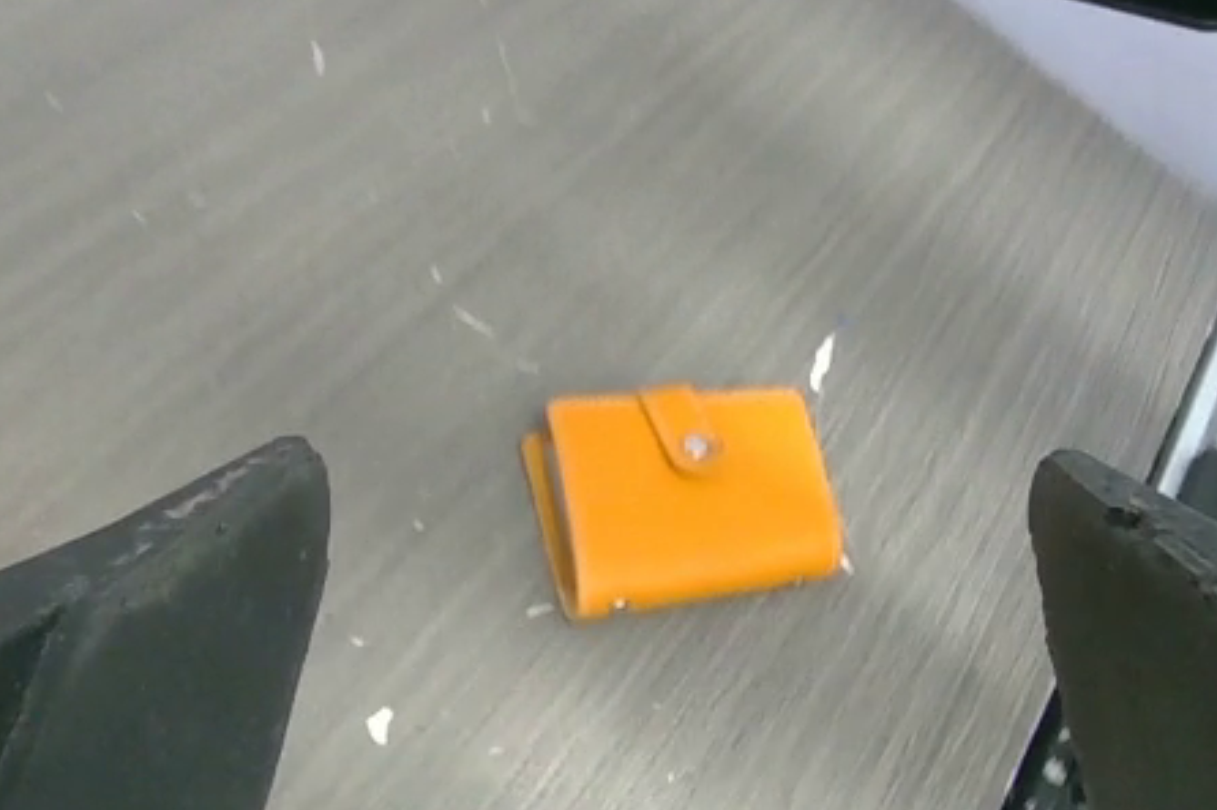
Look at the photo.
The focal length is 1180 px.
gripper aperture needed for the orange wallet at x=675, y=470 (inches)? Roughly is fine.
About 3 inches, judging by the image.
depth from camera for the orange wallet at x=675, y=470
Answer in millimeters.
Depth: 428 millimeters.
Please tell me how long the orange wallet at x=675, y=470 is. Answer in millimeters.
Maybe 110 millimeters.
